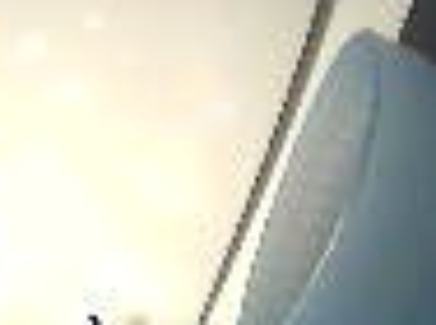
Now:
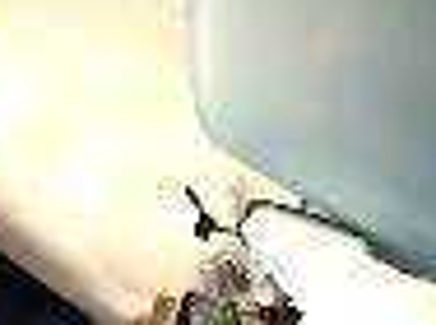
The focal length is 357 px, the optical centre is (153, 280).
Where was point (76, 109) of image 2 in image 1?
[7, 227]
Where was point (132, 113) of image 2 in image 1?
[54, 242]
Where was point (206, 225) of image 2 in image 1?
out of view
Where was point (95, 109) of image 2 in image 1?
[23, 231]
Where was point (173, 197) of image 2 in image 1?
[81, 319]
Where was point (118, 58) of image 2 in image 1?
[50, 194]
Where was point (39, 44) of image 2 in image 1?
out of view
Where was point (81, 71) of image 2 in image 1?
[17, 198]
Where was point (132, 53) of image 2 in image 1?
[63, 193]
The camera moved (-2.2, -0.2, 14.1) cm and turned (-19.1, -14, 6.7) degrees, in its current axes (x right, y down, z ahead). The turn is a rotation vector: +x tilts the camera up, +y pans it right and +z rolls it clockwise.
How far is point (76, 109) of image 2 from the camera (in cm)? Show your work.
Match in image 1: (7, 227)
Lens distortion: too large to triangulate
Depth ≈ 115.7 cm
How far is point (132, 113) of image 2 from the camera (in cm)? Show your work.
Match in image 1: (54, 242)
Lens distortion: too large to triangulate
Depth ≈ 109.0 cm
